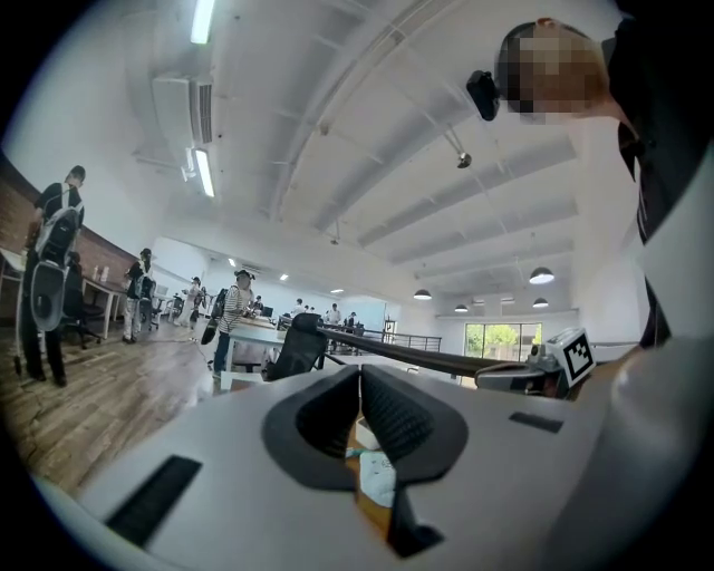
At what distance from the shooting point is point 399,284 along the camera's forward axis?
5.61m

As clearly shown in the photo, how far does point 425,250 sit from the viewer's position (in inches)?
179.99

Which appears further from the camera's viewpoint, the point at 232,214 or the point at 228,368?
the point at 232,214

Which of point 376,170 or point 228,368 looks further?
point 376,170

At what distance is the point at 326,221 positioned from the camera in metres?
4.00

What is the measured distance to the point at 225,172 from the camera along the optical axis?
2360 millimetres

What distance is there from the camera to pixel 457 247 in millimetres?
3863

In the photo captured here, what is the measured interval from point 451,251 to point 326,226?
3.37 meters

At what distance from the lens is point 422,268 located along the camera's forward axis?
5.34m

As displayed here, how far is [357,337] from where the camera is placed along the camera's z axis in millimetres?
1126

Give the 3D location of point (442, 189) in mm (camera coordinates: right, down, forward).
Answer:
(1617, -1750, 2733)

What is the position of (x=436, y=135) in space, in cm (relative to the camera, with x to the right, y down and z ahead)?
(104.4, -191.0, 164.9)

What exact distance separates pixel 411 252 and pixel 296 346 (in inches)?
175.37

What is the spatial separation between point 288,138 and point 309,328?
103.40 inches

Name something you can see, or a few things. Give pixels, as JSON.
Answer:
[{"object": "pouch", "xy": [380, 477]}]

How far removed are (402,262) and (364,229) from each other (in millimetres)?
1635

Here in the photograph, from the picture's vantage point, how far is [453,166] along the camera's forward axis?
2211 mm

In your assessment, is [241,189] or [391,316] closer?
[241,189]
